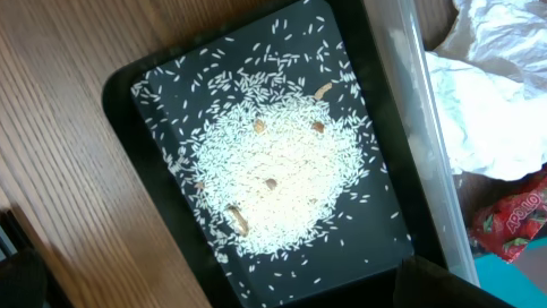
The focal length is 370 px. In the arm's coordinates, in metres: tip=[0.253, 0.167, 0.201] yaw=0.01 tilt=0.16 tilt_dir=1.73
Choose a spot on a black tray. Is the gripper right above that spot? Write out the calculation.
Black tray: at (355, 304)
Spot straight below the gripper: (228, 107)
Gap right in the image ≈ 0.116 m
Gap up in the image ≈ -0.175 m
Image right, in the arm's axes = (cos(yaw), sin(yaw)) = (cos(0.01), sin(0.01)) = (1.000, 0.010)
Image up, in the arm's axes = (-sin(yaw), cos(yaw)) = (-0.010, 1.000)
Move = gap right · image right + gap up · image up = 0.116 · (1.000, 0.010) + (-0.175) · (-0.010, 1.000) = (0.118, -0.174) m
Target = tip + move = (0.253, 0.167) + (0.118, -0.174) = (0.371, -0.007) m
Distance to move = √(0.118² + (-0.174)²) = 0.210 m
Lined up (within 0.02 m)? 0.210 ≥ 0.02, so no
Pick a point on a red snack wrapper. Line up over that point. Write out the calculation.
Red snack wrapper: at (509, 222)
Spot straight below the gripper: (228, 107)
Gap right in the image ≈ 0.210 m
Gap up in the image ≈ -0.075 m
Image right, in the arm's axes = (cos(yaw), sin(yaw)) = (cos(0.01), sin(0.01)) = (1.000, 0.010)
Image up, in the arm's axes = (-sin(yaw), cos(yaw)) = (-0.010, 1.000)
Move = gap right · image right + gap up · image up = 0.210 · (1.000, 0.010) + (-0.075) · (-0.010, 1.000) = (0.211, -0.073) m
Target = tip + move = (0.253, 0.167) + (0.211, -0.073) = (0.464, 0.094) m
Distance to move = √(0.211² + (-0.073)²) = 0.223 m
Lined up before the move (within 0.02 m)? 0.223 ≥ 0.02, so no
